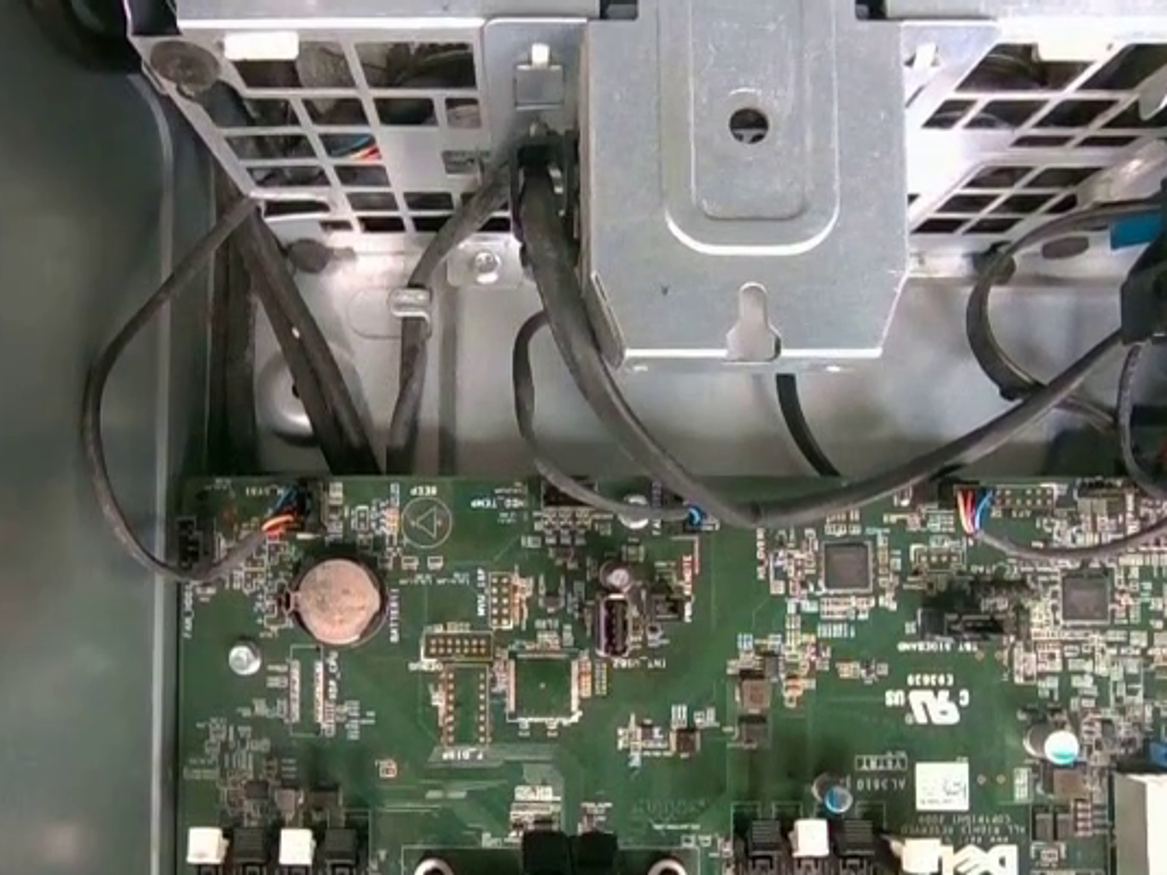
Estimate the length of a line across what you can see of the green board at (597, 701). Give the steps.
Physical size ≈ 22.7 cm
Edges: (182, 637), (1109, 780)
Size in the image = √((1109 - 182)² + (780 - 637)²) = 938 px
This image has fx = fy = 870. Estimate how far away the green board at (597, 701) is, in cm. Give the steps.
Distance from the camera = focal length × physical size / size in the image = 870 × 22.7 / 938 = 21.1 cm
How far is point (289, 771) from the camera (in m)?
0.209
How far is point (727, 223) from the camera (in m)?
0.130
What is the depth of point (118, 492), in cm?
18.7
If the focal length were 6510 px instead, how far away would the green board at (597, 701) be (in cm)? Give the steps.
Distance from the camera = focal length × physical size / size in the image = 6510 × 22.7 / 938 = 157.5 cm
